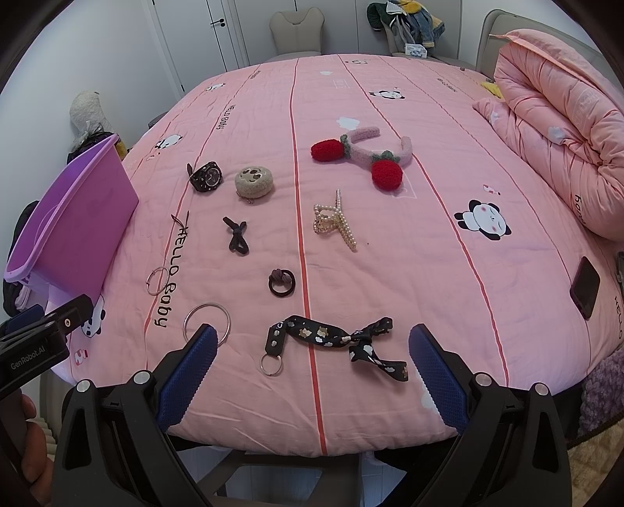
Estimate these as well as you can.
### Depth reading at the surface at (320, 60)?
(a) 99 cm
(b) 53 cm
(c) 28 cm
a

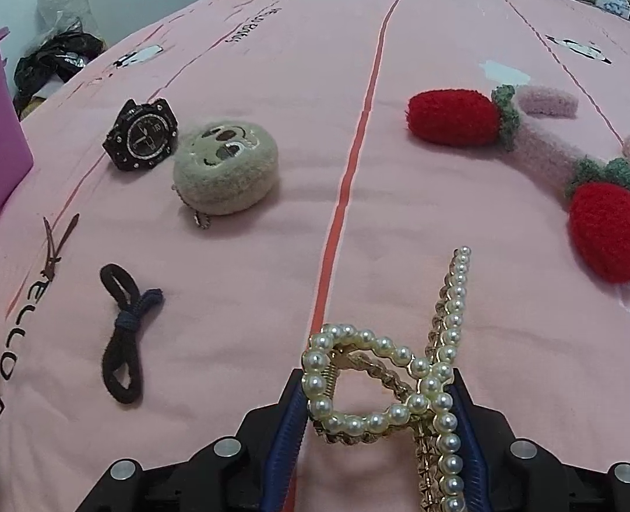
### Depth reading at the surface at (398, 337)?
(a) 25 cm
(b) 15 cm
b

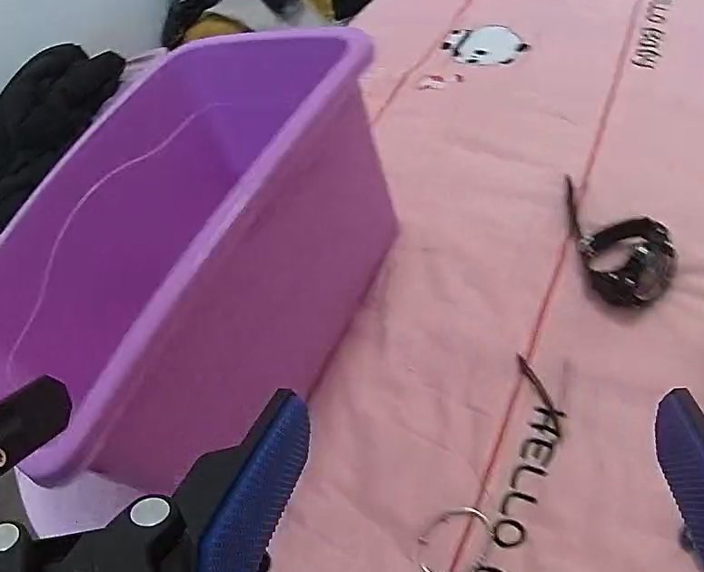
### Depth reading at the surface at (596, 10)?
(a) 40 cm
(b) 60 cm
b

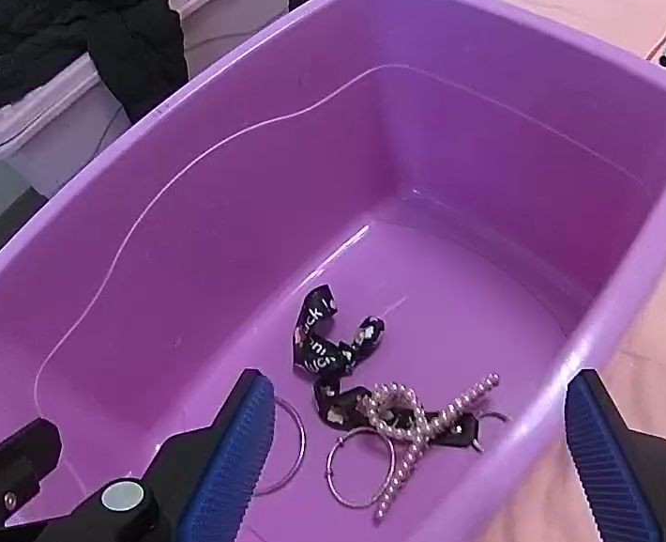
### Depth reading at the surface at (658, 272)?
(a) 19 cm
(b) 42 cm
a

